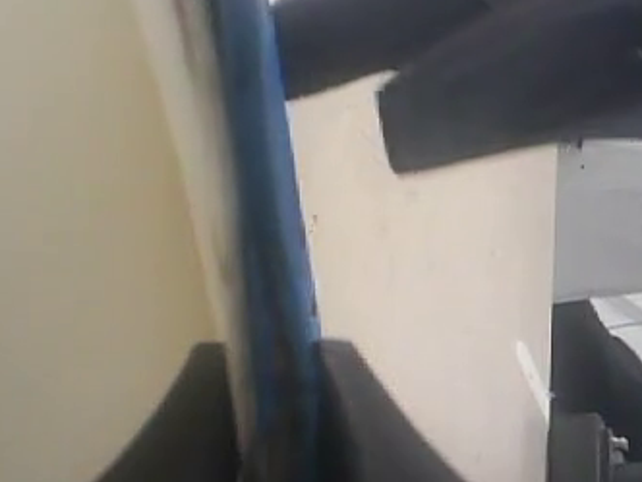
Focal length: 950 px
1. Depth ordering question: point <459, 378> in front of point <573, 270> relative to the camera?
Yes
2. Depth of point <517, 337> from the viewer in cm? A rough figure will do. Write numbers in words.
Forty-nine centimetres
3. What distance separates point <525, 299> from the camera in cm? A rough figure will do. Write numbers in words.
Fifty-two centimetres
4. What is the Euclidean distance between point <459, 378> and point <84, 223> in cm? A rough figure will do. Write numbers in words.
Twenty-three centimetres
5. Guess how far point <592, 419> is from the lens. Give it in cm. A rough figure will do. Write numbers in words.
Fifty-one centimetres
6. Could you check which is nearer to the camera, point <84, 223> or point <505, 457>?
Point <84, 223>
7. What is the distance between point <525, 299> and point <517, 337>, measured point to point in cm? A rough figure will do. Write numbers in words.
Four centimetres
